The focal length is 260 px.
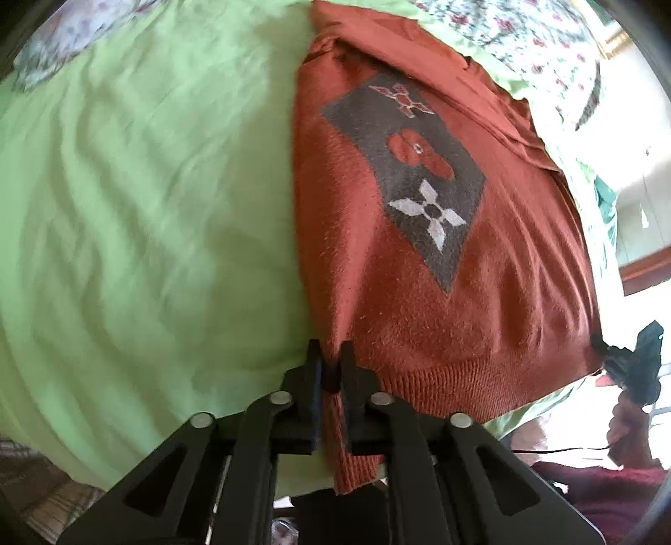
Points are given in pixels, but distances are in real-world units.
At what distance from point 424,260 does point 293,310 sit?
76 mm

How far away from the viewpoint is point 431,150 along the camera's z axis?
0.17 m

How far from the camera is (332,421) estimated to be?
101mm

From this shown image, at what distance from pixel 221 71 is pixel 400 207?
16.7 centimetres

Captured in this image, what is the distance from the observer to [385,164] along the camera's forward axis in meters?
0.14

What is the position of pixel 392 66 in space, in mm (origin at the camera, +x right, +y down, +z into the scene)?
(62, -215, 188)

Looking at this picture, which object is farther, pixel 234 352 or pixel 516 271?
pixel 516 271

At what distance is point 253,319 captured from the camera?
12.0 centimetres

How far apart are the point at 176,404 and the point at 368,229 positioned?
0.433ft

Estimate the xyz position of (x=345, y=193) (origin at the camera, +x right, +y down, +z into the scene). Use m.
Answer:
(0.007, -0.043, 0.124)

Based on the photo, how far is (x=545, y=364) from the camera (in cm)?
16.2

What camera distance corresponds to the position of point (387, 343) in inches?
4.73

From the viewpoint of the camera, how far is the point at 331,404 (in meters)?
0.10

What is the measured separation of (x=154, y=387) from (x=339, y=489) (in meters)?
0.10

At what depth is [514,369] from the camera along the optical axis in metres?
0.15

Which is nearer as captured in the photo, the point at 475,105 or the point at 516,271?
the point at 516,271

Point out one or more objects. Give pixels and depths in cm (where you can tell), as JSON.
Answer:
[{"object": "wrinkled light-green sheet", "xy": [146, 230]}, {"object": "rust-red knitted sweater", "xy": [419, 293], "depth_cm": 13.1}]

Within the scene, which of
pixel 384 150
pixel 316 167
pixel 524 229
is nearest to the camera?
pixel 316 167
